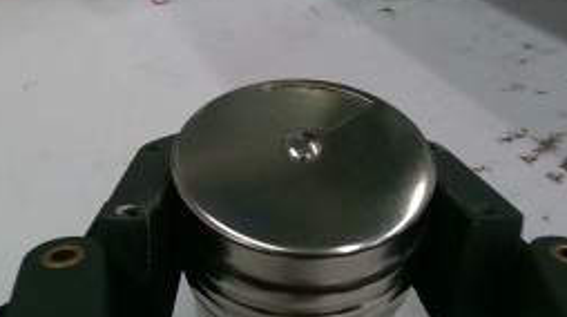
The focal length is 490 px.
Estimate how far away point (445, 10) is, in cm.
27.8
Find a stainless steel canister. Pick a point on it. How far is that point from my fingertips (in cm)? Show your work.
Where the fingertips would meet: at (281, 172), depth ≈ 11.2 cm
Stainless steel canister: at (304, 161), depth ≈ 7.5 cm
Ahead = object depth - fingertip depth = 7.5 - 11.2 = -3.7 cm
Right of the fingertips ≈ 0.1 cm
Down from the fingertips ≈ -0.4 cm
Total distance = √(ahead² + right² + down²) = √((-3.7)² + 0.1² + (-0.4)²) = 3.7 cm
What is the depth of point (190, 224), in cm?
7.1
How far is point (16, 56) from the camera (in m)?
0.259
